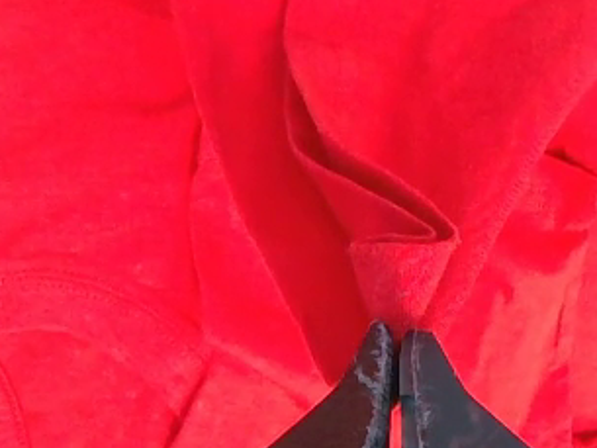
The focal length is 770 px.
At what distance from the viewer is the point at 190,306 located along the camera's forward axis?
0.28 m

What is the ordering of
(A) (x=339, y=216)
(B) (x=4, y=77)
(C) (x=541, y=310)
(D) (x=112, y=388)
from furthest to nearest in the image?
(C) (x=541, y=310), (D) (x=112, y=388), (B) (x=4, y=77), (A) (x=339, y=216)

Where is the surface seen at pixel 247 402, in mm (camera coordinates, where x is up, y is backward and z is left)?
(-67, -293, 18)

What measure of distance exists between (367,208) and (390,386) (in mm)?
97

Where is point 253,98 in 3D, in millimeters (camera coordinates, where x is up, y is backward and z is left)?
(39, -245, 13)

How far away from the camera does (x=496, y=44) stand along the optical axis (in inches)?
9.86

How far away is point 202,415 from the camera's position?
0.29 m

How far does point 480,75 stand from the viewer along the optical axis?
0.25 metres

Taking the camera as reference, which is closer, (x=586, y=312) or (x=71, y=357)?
(x=71, y=357)

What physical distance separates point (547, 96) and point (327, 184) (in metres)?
0.09

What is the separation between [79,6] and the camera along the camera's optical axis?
0.783 feet

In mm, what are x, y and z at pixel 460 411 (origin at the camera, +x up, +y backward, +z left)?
(-24, -95, -20)

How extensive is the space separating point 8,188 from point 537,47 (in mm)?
173

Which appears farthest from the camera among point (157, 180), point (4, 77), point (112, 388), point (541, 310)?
point (541, 310)

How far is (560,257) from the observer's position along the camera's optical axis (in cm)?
29.8

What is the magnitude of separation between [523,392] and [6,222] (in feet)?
0.69

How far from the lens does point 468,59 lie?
0.25 m

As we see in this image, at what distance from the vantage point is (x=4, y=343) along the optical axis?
0.883 feet

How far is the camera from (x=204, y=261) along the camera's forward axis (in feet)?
0.89

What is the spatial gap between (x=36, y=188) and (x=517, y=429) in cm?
21.7

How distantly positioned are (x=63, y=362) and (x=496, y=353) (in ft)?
0.53

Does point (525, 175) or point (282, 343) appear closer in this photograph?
point (525, 175)

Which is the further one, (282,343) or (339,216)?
(282,343)
